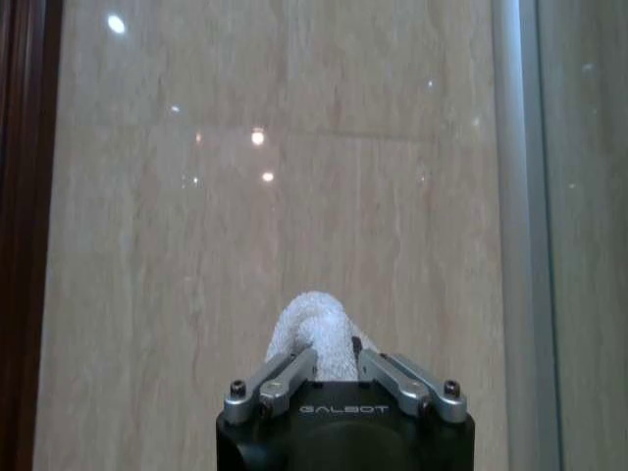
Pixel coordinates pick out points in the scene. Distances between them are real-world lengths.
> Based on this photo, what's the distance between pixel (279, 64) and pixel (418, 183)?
about 205 millimetres
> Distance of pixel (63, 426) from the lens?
about 341 millimetres
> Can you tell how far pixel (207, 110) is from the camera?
about 382 millimetres
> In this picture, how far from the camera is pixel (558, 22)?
about 388 millimetres
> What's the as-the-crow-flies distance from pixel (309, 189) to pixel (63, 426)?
about 333 millimetres
